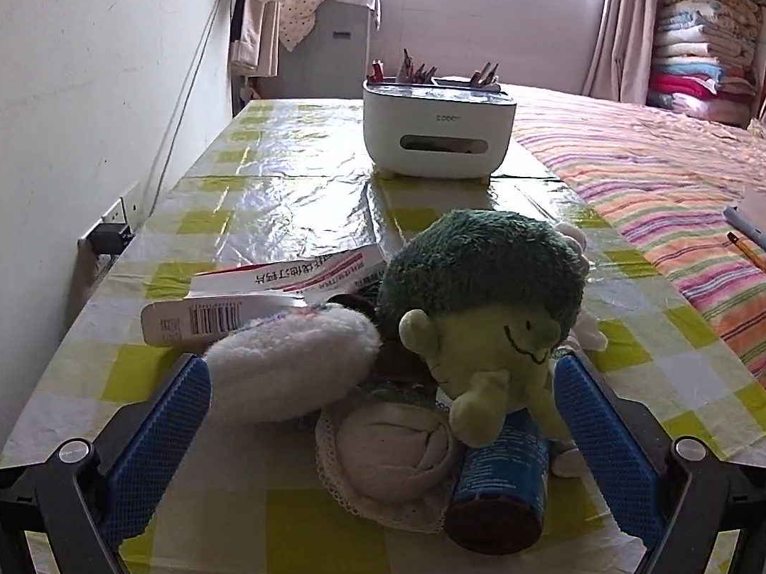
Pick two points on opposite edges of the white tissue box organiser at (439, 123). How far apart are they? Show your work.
Physical size ≈ 19.8 cm
Edges: (362, 122), (513, 125)
Size in the image = √((513 - 362)² + (125 - 122)²) = 151 px
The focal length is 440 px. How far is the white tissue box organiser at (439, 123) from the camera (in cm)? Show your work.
Depth = focal length · physical size / size in the image = 440 · 19.8 / 151 = 57.7 cm
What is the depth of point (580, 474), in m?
0.201
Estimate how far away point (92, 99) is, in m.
0.609
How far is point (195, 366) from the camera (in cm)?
10.1
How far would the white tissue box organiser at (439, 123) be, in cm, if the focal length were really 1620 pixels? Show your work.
Depth = focal length · physical size / size in the image = 1620 · 19.8 / 151 = 212.4 cm
